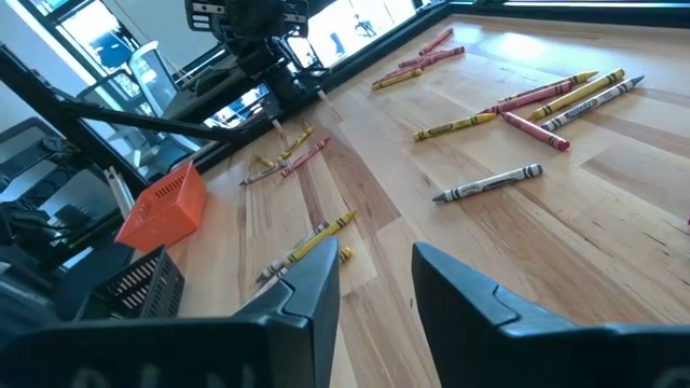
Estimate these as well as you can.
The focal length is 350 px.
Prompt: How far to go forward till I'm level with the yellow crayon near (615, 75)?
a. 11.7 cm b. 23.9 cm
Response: b

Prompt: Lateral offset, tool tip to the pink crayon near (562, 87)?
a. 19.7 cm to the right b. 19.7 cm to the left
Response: a

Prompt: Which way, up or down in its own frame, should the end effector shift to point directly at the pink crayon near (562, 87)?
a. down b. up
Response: b

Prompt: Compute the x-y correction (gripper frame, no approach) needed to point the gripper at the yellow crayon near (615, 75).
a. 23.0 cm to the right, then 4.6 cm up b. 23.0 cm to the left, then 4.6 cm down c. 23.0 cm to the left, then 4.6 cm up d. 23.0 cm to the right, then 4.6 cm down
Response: a

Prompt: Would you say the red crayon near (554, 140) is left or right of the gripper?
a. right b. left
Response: a

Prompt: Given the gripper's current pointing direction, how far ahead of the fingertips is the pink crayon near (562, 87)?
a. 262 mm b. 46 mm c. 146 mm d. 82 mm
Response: a

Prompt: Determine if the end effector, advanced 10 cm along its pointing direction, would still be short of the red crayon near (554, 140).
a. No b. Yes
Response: b

